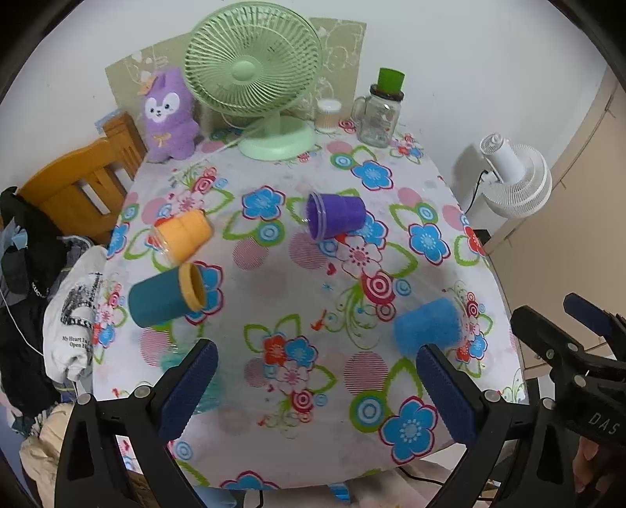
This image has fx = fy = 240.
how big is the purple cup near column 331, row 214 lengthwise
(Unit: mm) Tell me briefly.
My estimate is 91 millimeters.
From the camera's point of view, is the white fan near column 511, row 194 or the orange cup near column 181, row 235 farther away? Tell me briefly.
Probably the white fan.
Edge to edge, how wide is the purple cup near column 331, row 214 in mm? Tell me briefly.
About 58 millimeters across.
